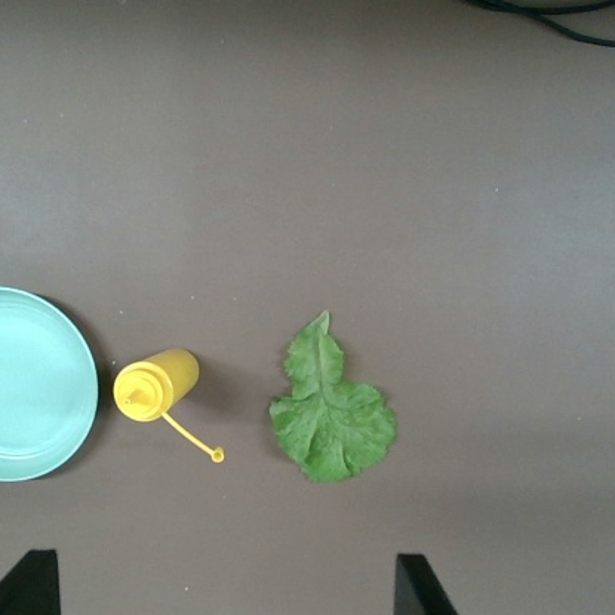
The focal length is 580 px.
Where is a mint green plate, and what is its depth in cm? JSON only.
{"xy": [2, 381], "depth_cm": 59.2}
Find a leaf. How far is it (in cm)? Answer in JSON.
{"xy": [334, 426], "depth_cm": 57.9}
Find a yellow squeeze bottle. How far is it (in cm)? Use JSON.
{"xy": [153, 384], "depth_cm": 43.9}
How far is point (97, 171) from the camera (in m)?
0.569
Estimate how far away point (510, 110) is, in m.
0.548
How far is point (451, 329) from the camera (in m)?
0.575
